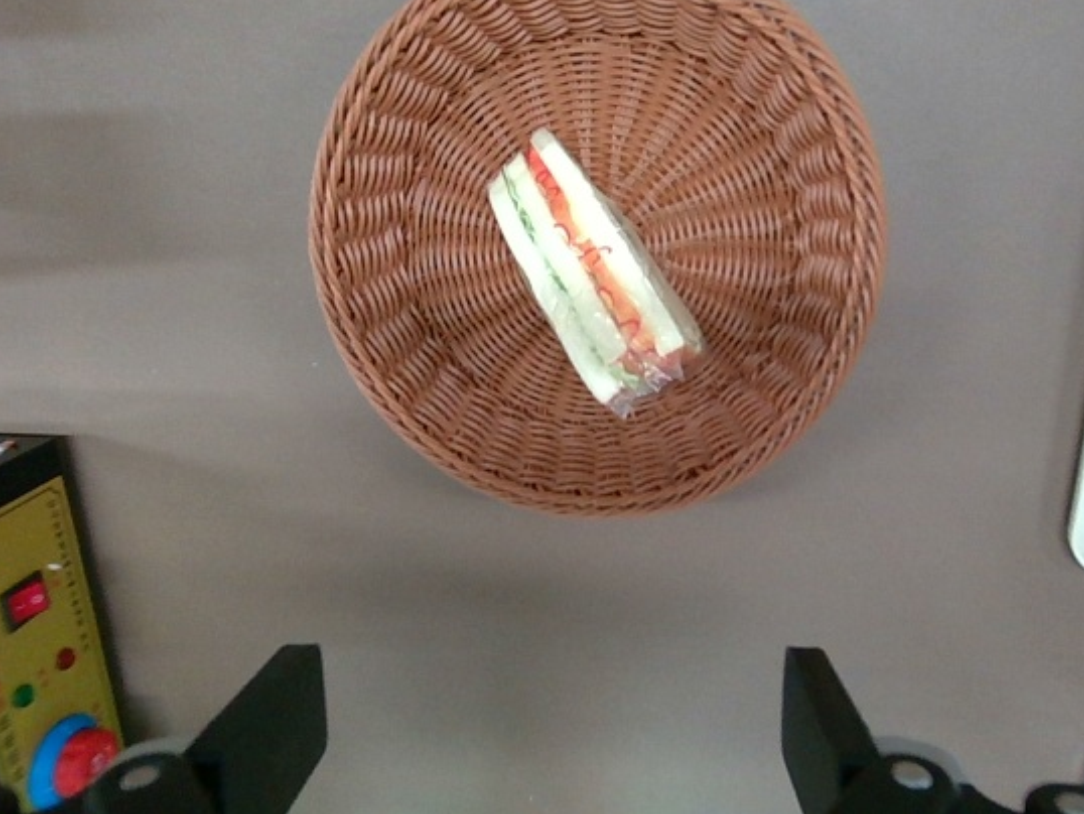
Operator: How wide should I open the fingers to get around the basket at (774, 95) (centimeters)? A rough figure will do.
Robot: ~29 cm
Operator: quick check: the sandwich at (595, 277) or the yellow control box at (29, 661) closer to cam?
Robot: the sandwich
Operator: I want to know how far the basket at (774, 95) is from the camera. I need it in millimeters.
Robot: ~389 mm
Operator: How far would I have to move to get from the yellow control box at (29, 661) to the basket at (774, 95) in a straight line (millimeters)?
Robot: ~543 mm
